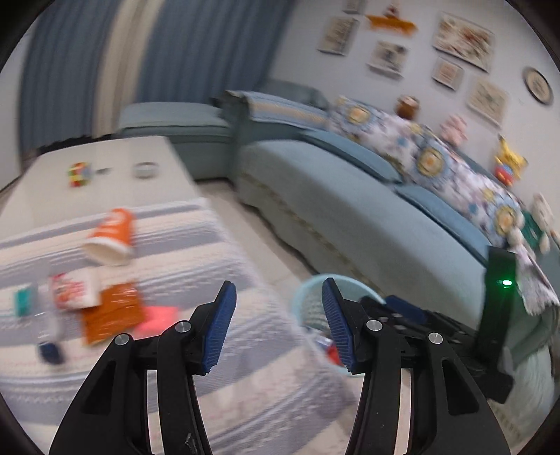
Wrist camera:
Operator: Estimate how far from the lens the spot at (x=382, y=93) is. Give it in cm. Leave out the unit.
Robot: 128
Operator: Does the spot at (x=374, y=208) sit beyond the 190 centimeters mark from the camera?
Robot: no
Operator: Could you estimate how far the spot at (x=200, y=160) is from the camera? Give it in cm. Leave out the unit.
Robot: 122
Operator: the camera and the spot at (x=269, y=235) less than 84 centimeters apart?
Robot: no
Operator: If you measured from the camera, how much farther would the spot at (x=370, y=94) be than the spot at (x=110, y=243)? Give it in cm. Leave out the unit.
Robot: 109
